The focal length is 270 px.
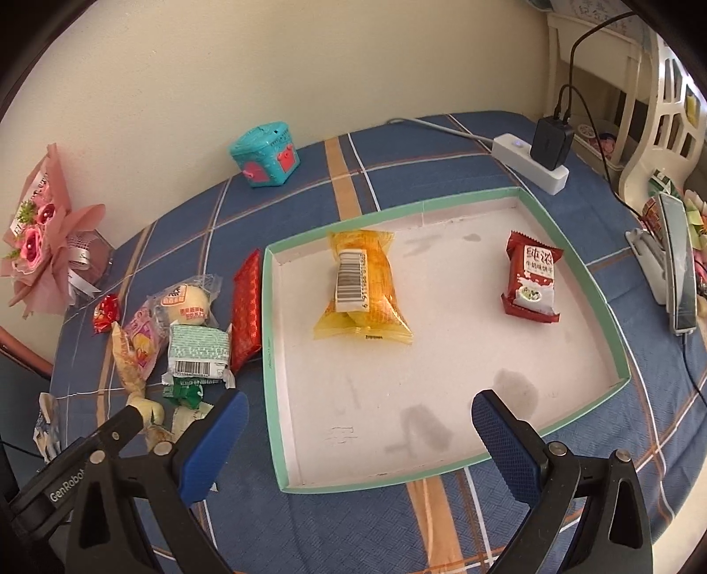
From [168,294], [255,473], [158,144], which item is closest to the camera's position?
[255,473]

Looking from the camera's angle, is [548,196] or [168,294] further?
[548,196]

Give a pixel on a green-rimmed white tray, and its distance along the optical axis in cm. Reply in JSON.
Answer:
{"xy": [265, 309], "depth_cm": 23.3}

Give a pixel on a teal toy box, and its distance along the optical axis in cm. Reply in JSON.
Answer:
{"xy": [265, 155], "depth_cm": 32.2}

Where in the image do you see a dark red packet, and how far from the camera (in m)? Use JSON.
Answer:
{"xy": [533, 278], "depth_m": 0.192}

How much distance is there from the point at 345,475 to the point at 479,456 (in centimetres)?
9.9

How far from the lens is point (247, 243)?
317 mm

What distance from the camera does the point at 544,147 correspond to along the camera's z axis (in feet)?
0.763

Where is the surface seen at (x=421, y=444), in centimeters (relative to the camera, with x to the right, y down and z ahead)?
(4.7, 9.8, 18.0)

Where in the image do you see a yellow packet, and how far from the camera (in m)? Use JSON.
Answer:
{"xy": [363, 287], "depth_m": 0.198}

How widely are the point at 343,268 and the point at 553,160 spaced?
0.301 meters

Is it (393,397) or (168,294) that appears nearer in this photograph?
(393,397)

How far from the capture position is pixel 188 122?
0.320m

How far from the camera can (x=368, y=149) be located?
368 millimetres

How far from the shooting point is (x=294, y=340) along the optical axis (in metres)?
0.241

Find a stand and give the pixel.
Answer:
(676, 265)

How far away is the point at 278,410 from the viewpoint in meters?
0.197

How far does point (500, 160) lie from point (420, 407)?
0.352 m

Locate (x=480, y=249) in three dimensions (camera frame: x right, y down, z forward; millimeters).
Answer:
(122, -61, 246)

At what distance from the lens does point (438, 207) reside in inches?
10.15

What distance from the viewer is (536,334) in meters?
0.196

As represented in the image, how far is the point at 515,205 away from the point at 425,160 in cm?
14.0
